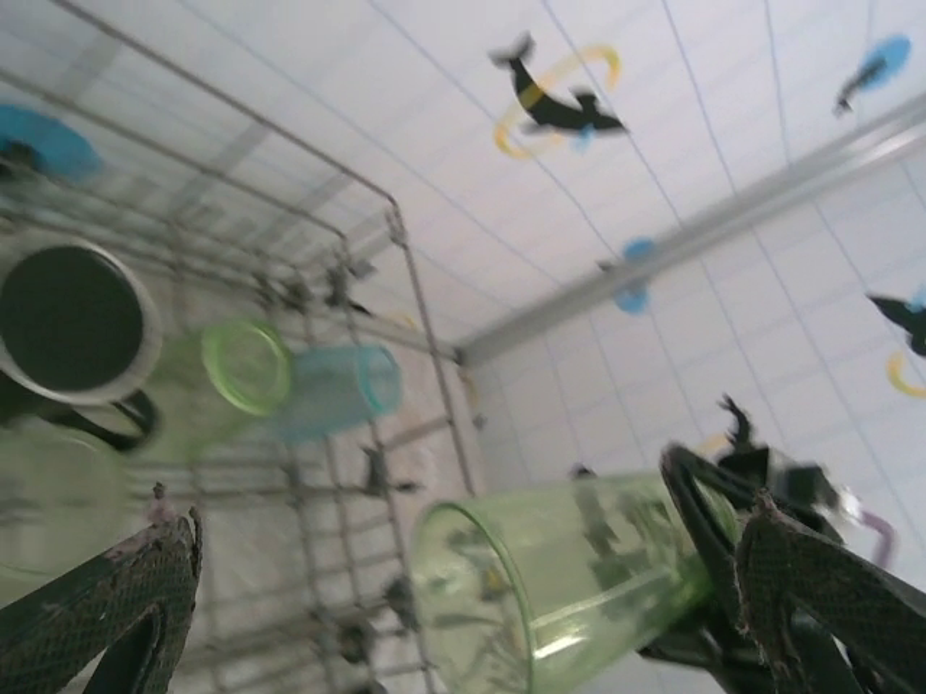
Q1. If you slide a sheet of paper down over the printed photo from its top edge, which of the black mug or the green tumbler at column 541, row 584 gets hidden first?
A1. the black mug

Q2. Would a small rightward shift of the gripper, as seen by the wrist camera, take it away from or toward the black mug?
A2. away from

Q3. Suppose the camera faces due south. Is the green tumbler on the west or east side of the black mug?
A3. west

